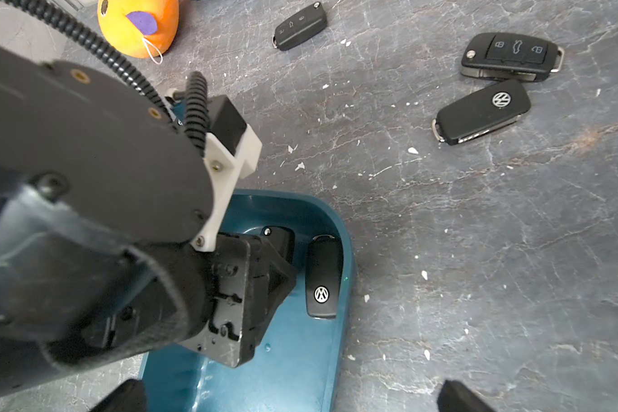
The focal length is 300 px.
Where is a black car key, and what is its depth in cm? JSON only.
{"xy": [500, 56], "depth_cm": 25.0}
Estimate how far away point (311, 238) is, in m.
0.287
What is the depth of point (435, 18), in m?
0.304
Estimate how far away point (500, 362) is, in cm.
21.5
